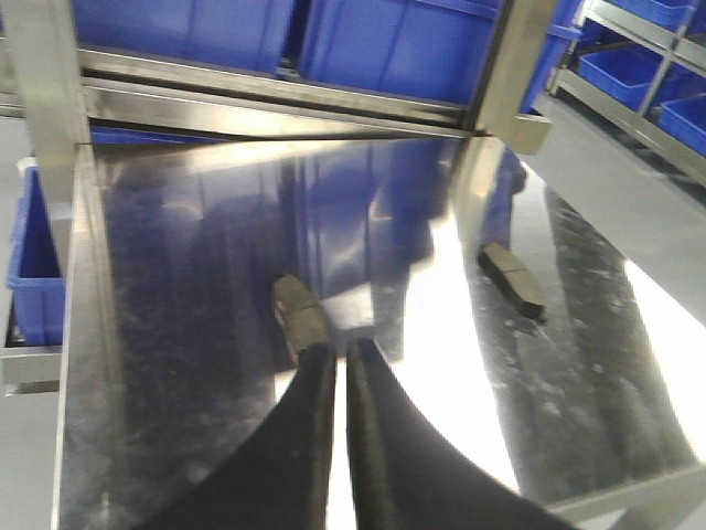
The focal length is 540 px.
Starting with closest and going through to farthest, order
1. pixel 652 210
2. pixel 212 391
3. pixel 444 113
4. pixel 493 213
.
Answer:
1. pixel 212 391
2. pixel 493 213
3. pixel 444 113
4. pixel 652 210

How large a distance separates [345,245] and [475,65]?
47.5cm

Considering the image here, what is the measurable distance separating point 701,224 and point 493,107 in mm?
2075

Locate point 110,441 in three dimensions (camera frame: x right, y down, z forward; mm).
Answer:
(-156, 137, 375)

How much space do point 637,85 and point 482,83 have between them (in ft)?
8.33

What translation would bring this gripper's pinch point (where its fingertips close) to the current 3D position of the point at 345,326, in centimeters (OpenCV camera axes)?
(0.5, 4.8, 37.4)

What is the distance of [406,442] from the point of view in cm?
7.7

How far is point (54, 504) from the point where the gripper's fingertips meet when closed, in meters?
0.30

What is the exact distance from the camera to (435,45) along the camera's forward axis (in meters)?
0.85

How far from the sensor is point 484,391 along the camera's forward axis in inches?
18.04

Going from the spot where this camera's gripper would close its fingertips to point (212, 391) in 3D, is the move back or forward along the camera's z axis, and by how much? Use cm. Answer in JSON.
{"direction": "forward", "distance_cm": 29.7}

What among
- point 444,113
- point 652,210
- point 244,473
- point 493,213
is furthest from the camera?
point 652,210

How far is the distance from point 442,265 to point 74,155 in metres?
0.47

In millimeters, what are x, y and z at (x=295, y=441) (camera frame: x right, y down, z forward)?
(-6, 28, 77)

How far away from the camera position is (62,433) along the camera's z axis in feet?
1.21

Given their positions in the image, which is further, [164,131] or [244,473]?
[164,131]

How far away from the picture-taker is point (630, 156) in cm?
289.6

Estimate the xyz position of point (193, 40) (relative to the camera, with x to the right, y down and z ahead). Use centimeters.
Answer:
(-19.7, -27.1, 73.9)

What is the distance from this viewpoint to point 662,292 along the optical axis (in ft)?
2.02

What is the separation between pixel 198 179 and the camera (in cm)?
65.4

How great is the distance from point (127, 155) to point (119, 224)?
0.467ft

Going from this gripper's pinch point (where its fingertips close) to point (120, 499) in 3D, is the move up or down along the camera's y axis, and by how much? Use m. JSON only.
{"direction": "down", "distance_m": 0.133}

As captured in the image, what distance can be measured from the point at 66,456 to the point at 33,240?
773 mm

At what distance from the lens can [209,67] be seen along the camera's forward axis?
0.73 m

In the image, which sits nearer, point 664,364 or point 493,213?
point 664,364

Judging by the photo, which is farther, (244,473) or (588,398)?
(588,398)

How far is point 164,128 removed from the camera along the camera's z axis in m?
0.73
